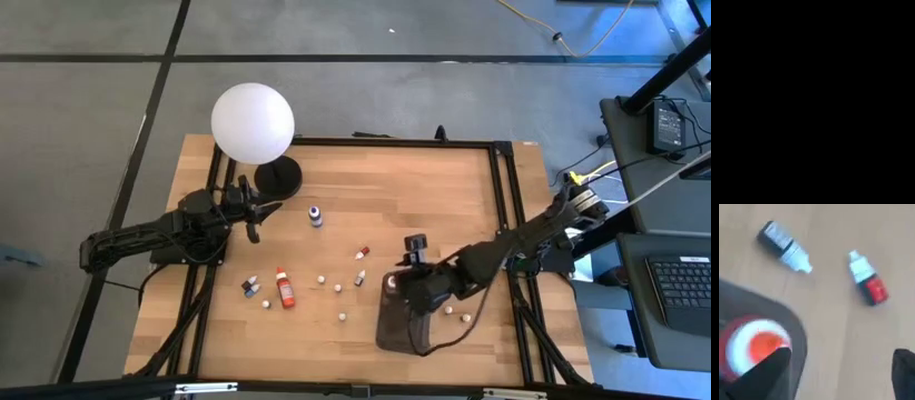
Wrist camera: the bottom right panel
front-most of the spot at (825, 294), the orange-capped bottle seen at (744, 348)	the orange-capped bottle seen at (744, 348)
farther one between the spot at (889, 225) and the spot at (833, 394)	the spot at (889, 225)
real distance the spot at (890, 305) to the orange-capped bottle seen at (744, 348)	0.186 m
distance from the spot at (857, 330) to the spot at (871, 212)	0.108 m
measured depth of the spot at (903, 217)	0.328 m
the spot at (871, 212) z distance from camera	0.313 m
dist the spot at (833, 394) to the spot at (889, 225)	0.161 m
the spot at (890, 305) camera range	0.307 m
